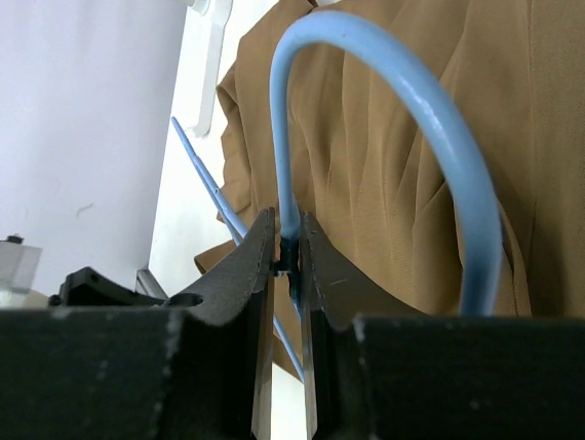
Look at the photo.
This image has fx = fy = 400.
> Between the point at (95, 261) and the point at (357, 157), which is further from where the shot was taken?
The point at (95, 261).
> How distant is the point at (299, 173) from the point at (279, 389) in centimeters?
Approx. 20.4 cm.
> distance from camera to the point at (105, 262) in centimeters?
Approx. 76.9 cm.
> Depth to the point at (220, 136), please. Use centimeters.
Approx. 53.9 cm.
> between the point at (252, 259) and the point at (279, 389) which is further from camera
The point at (279, 389).
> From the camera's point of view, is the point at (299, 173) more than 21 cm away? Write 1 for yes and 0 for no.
1
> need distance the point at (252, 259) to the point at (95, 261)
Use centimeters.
Approx. 75.7 cm.
